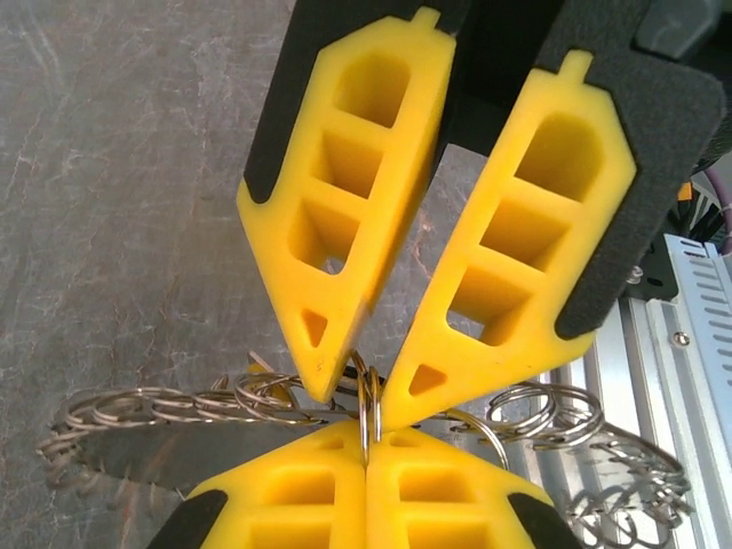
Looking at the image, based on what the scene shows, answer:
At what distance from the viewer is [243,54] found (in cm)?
42.4

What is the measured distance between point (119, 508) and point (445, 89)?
22.3 cm

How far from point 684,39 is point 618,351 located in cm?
26.6

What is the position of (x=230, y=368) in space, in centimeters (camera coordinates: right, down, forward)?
(-7.1, 5.1, 24.4)

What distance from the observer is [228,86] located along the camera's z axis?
39.2 centimetres

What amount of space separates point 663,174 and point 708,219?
396 millimetres

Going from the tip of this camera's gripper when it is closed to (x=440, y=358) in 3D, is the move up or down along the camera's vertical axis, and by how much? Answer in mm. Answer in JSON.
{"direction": "up", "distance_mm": 22}

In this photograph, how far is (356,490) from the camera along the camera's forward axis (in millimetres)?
65

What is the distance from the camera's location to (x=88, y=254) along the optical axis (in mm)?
274

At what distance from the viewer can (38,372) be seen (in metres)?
0.229

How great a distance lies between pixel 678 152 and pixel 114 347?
0.260 m

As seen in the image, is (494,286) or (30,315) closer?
(494,286)

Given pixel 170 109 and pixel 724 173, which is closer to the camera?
pixel 170 109

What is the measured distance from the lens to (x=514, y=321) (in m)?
0.072

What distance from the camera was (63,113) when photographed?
1.129 feet

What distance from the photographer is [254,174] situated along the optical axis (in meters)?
0.074

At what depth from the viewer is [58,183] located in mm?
303

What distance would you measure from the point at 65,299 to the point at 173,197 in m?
0.095

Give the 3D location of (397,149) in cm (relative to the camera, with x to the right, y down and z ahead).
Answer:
(0.6, -1.9, 6.9)

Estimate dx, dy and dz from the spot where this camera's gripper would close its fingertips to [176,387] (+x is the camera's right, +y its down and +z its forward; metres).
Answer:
(-0.097, 0.024, 0.141)

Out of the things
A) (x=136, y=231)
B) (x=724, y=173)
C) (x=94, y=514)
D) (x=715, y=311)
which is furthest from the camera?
(x=724, y=173)

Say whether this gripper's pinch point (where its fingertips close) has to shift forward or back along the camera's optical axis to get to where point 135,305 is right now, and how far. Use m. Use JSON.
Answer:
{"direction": "forward", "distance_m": 0.165}

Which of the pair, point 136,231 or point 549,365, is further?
point 136,231

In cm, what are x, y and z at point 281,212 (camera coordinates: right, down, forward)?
(-1.3, -1.0, 7.4)

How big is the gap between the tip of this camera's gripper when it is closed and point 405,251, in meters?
0.223

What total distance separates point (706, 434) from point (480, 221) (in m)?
0.281

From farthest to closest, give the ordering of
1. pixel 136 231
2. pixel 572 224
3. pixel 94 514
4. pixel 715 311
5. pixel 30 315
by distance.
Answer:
1. pixel 715 311
2. pixel 136 231
3. pixel 30 315
4. pixel 94 514
5. pixel 572 224
